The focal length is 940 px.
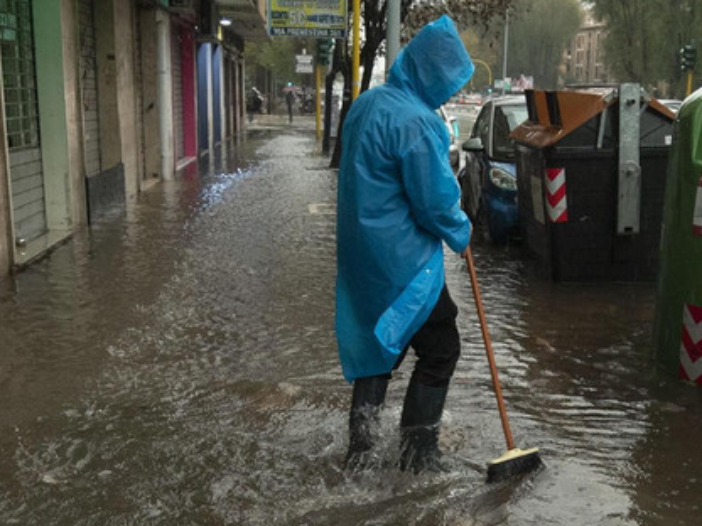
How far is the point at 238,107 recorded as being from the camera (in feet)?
119

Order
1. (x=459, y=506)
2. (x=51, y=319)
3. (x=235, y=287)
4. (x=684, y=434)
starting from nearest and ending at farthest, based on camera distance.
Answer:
(x=459, y=506)
(x=684, y=434)
(x=51, y=319)
(x=235, y=287)

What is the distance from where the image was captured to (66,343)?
6153mm

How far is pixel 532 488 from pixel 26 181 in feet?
22.2

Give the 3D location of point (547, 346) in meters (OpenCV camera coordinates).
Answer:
(1.37, 0.58, 6.37)

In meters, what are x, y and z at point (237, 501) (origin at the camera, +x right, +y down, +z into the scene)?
(-0.44, 0.96, 3.82)

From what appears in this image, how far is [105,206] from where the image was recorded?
475 inches

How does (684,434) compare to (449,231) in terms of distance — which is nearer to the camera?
(449,231)

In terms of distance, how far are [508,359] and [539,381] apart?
1.70 feet

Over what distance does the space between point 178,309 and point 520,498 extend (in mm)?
3903

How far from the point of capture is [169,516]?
368cm

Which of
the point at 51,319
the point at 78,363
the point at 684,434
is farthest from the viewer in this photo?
the point at 51,319

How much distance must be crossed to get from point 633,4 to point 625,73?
5.25m

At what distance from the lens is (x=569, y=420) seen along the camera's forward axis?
16.0 feet

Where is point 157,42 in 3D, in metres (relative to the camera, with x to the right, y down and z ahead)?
(-3.08, -3.58, 15.98)

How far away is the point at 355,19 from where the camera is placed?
1383cm

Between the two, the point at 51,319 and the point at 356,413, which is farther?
the point at 51,319

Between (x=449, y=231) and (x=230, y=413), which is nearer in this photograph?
(x=449, y=231)

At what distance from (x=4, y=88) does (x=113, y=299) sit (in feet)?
7.52

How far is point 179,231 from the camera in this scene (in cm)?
1105

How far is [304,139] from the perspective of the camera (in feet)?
116

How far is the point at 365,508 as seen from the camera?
12.3 ft

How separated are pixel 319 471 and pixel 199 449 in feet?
1.98
